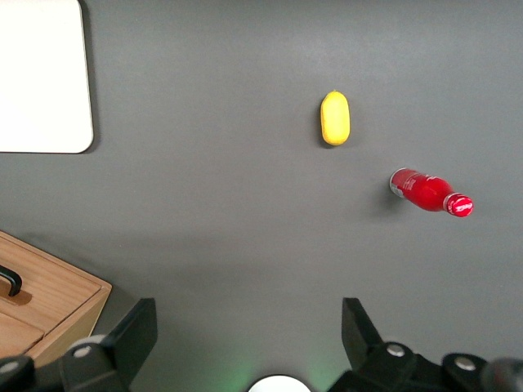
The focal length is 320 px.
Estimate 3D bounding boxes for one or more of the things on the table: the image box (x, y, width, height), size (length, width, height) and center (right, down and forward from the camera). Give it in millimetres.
red bottle: [390, 168, 84, 49], [44, 40, 190], [241, -12, 476] mm

